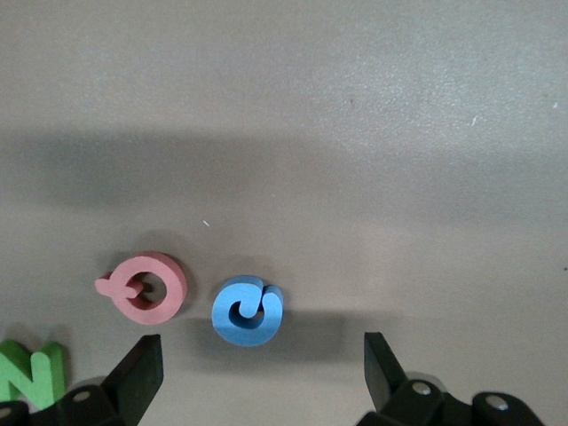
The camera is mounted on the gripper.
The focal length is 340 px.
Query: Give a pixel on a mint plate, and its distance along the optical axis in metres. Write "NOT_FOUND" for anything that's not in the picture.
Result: NOT_FOUND
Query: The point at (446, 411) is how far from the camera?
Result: ~0.098 m
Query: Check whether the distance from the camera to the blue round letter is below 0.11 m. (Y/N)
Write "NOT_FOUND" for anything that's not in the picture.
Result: N
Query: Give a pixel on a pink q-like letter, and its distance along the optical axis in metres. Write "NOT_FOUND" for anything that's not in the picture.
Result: (145, 287), 0.157 m
